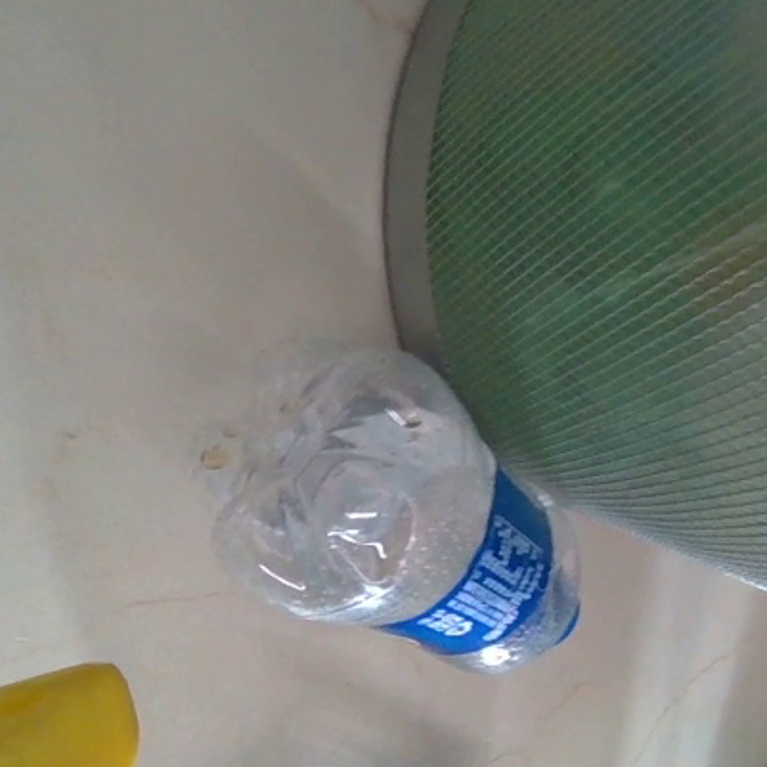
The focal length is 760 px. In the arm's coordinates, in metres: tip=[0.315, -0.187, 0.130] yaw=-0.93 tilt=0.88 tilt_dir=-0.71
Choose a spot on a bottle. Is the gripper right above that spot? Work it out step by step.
Bottle: at (370, 513)
Going straight down, the gripper lands at: (78, 498)
Error right in the picture ≈ 0.031 m
Error up in the picture ≈ 0.002 m
Picture right, in the arm's axes = (cos(yaw), sin(yaw)) = (cos(-0.93), sin(-0.93)) = (0.598, -0.802)
Picture up, in the arm's axes = (-sin(yaw), cos(yaw)) = (0.802, 0.598)
Move = error right × picture right + error up × picture up = 0.031 × (0.598, -0.802) + 0.002 × (0.802, 0.598) = (0.020, -0.024) m
New position = tip + move = (0.315, -0.187) + (0.020, -0.024) = (0.335, -0.211) m
Length of the move = √(0.020² + (-0.024)²) = 0.031 m
Lined up (within 0.02 m)? 0.031 ≥ 0.02, so no
